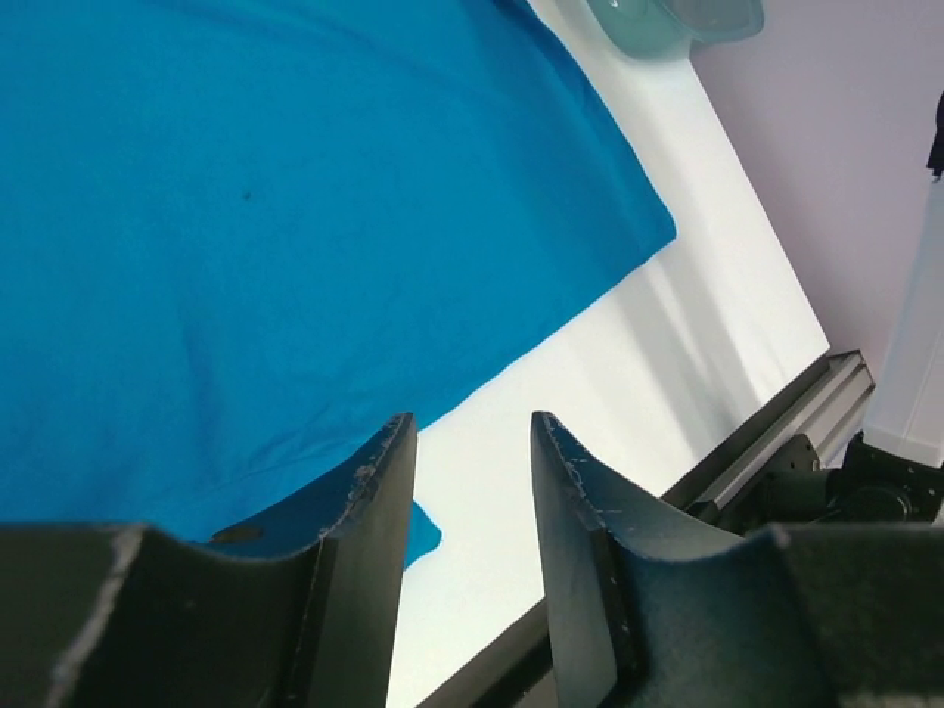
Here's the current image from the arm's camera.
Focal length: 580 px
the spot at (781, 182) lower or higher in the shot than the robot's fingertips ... higher
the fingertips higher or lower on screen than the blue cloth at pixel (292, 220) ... lower
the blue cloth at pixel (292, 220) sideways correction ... left by 109 millimeters
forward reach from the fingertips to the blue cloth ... 204 millimeters
